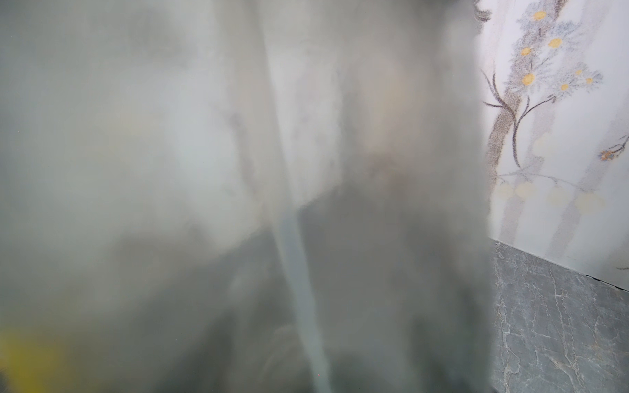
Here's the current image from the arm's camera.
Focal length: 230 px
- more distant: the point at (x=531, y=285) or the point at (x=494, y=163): the point at (x=494, y=163)
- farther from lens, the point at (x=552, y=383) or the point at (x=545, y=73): the point at (x=545, y=73)
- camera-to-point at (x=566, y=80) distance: 0.40 m
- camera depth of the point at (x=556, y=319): 0.36 m
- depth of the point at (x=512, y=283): 0.42 m
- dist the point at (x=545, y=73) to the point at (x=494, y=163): 0.18 m
